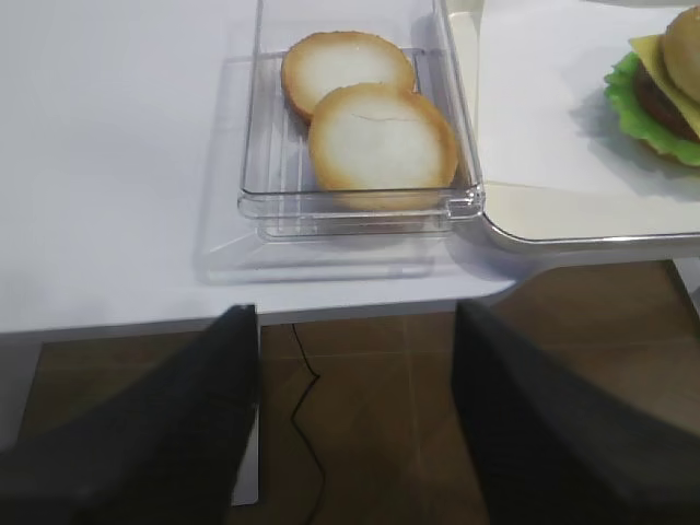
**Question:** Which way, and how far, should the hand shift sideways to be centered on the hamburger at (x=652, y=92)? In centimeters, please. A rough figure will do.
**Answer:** 19 centimeters right to line up with the hamburger at (x=652, y=92).

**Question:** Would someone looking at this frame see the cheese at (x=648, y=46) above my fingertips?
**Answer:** Yes.

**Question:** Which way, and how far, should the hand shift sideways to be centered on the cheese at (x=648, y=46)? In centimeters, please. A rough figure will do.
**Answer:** 19 centimeters right to line up with the cheese at (x=648, y=46).

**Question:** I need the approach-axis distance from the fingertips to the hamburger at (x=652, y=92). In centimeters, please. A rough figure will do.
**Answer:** 25 centimeters in the pointing direction.

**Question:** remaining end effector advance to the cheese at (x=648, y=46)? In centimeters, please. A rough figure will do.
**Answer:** Approx. 26 centimeters.

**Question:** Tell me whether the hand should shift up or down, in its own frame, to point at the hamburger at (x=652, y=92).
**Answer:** To aim directly at the hamburger at (x=652, y=92), the end effector must shift, in its own frame, up.

